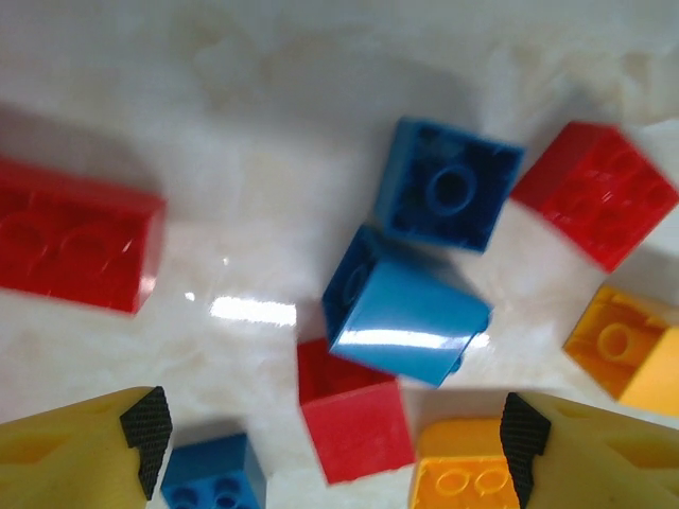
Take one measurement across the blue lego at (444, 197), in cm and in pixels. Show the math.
Physical size ≈ 3.1 cm
Edge pixels: (432, 243), (462, 132)
Apparent size = √((462 - 432)² + (243 - 132)²) = 115 px
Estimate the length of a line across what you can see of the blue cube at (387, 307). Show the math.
Physical size ≈ 4.8 cm
Edge pixels: (331, 281), (466, 345)
Apparent size = √((466 - 331)² + (345 - 281)²) = 149 px
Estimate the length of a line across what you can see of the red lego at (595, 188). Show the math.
Physical size ≈ 4.1 cm
Edge pixels: (548, 149), (648, 232)
Apparent size = √((648 - 548)² + (232 - 149)²) = 130 px
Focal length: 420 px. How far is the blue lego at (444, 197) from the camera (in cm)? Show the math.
Distance from the camera = focal length · physical size / apparent size = 420 · 3.1 / 115 = 11.3 cm
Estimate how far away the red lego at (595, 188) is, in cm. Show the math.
Distance from the camera = focal length · physical size / apparent size = 420 · 4.1 / 130 = 13.2 cm
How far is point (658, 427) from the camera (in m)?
0.072
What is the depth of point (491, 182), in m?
0.117
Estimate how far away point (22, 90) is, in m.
0.115
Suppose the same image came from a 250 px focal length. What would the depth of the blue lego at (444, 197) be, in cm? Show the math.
Distance from the camera = focal length · physical size / apparent size = 250 · 3.1 / 115 = 6.7 cm
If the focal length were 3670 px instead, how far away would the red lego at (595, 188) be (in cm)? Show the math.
Distance from the camera = focal length · physical size / apparent size = 3670 · 4.1 / 130 = 115.7 cm
